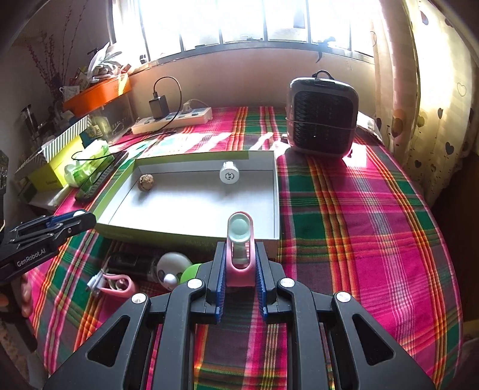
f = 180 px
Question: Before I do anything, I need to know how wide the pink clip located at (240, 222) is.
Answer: 1.7 centimetres.

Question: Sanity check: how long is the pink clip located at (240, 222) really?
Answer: 4.9 centimetres.

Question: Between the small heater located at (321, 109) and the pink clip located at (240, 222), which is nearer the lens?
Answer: The pink clip.

